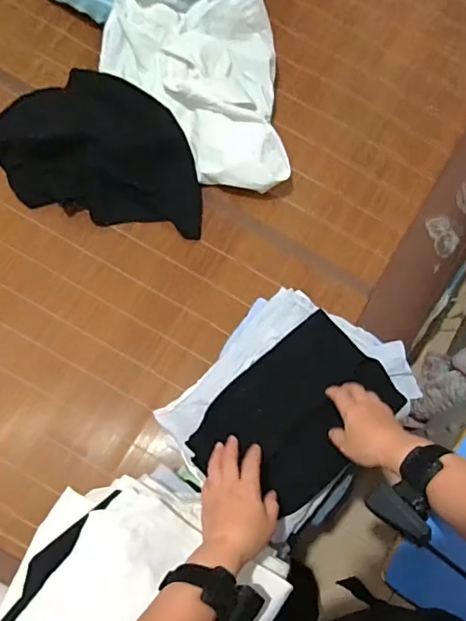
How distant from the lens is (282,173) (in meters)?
0.957

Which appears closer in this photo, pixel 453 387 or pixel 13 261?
pixel 453 387

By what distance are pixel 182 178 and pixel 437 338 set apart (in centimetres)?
79.8

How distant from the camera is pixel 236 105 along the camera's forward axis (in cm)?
97.0

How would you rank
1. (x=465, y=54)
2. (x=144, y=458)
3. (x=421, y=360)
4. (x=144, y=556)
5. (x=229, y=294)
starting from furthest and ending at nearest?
(x=421, y=360)
(x=465, y=54)
(x=229, y=294)
(x=144, y=458)
(x=144, y=556)

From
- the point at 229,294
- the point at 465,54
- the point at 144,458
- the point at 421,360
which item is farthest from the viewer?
the point at 421,360

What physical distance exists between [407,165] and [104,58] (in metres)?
0.597

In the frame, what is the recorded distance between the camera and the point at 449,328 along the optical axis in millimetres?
1329

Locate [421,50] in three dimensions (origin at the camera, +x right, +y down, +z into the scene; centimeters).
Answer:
(40.1, -51.5, 112.2)

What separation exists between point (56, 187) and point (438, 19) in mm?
846

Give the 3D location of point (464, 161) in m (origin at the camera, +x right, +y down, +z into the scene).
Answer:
(0.475, -0.286, 1.034)

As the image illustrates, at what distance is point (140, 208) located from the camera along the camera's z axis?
0.997 m

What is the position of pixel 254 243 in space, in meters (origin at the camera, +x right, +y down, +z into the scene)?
(0.049, -0.113, 0.988)

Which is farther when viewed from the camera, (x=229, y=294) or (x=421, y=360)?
(x=421, y=360)

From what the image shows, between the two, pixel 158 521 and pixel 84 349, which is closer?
pixel 158 521

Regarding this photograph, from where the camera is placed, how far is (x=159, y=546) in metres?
0.534

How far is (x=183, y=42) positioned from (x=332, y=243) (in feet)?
1.383

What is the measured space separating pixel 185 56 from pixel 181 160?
0.165 m

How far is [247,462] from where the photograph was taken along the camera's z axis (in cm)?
53.8

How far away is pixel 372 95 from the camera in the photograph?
3.603 ft

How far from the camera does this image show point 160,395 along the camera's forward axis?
0.889 metres

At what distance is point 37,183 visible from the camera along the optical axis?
0.978m

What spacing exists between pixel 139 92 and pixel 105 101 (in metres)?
0.063
